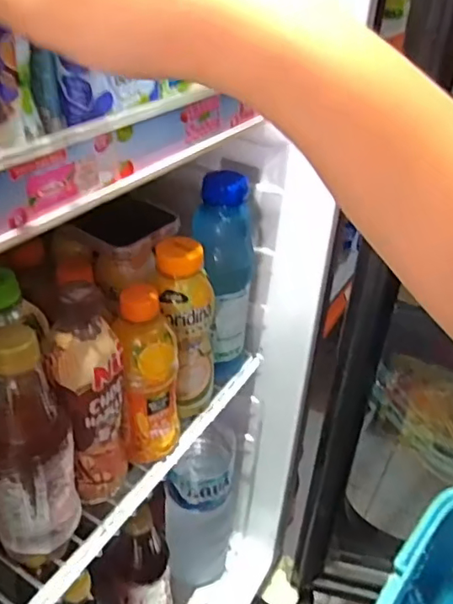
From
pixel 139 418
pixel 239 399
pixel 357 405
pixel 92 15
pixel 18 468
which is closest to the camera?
pixel 92 15

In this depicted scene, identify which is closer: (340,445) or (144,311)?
(144,311)

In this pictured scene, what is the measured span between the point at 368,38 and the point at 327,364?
1.456ft

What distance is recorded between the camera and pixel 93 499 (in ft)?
1.476

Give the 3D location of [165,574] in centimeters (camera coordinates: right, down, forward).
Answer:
(-7.4, 33.1, 68.1)

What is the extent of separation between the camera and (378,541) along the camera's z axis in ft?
2.981

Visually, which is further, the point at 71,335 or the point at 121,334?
the point at 121,334

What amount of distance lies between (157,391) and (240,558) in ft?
1.636

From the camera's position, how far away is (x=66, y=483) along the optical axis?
385mm

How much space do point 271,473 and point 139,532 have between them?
0.188 metres

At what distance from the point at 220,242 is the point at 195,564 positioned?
503 mm

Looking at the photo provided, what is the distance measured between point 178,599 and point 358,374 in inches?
16.95

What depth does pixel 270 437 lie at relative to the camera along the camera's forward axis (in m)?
0.694

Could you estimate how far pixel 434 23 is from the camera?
0.365 meters

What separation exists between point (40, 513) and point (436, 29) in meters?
0.428

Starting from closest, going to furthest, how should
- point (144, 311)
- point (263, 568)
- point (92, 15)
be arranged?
point (92, 15), point (144, 311), point (263, 568)

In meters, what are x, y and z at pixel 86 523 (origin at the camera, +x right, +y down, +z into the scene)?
(-0.111, 0.175, 0.441)

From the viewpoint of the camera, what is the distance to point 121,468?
0.467m

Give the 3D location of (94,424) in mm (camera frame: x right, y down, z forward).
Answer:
(-97, 90, 408)

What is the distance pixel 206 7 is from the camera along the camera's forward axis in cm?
15.6

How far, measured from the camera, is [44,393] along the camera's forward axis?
1.171 feet

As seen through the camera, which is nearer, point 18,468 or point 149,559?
point 18,468

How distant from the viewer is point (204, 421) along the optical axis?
53.1cm
